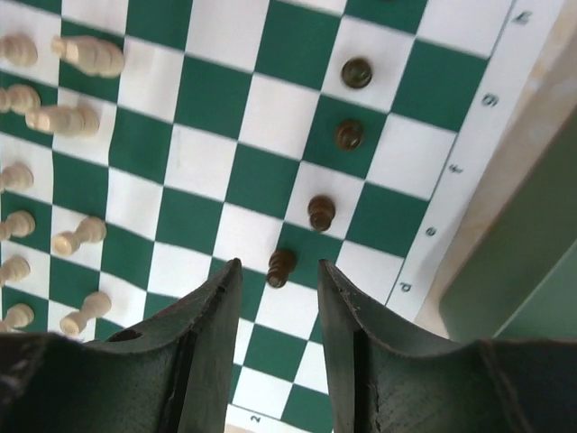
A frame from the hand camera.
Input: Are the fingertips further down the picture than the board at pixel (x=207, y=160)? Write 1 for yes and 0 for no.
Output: 1
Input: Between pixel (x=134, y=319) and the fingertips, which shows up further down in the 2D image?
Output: pixel (x=134, y=319)
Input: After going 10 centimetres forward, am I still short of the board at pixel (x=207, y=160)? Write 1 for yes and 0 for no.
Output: 0
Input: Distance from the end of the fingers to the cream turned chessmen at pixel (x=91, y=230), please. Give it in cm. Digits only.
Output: 13.7
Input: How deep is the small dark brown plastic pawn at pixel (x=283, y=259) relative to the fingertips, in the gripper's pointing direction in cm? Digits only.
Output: 3.4
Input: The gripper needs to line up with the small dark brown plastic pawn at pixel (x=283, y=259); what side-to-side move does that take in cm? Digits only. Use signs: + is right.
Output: +0.1
